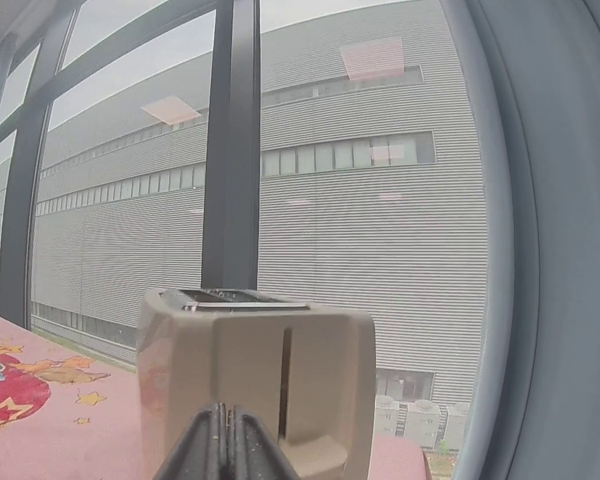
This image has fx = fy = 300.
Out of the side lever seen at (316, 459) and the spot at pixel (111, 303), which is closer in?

the side lever seen at (316, 459)

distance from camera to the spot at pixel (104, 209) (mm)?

1013 mm

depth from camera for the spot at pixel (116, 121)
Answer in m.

1.066 m

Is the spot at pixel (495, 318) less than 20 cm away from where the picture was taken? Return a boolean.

false

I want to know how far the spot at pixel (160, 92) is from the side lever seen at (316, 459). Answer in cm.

122.6 cm

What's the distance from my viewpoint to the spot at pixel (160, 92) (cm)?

99.3 cm

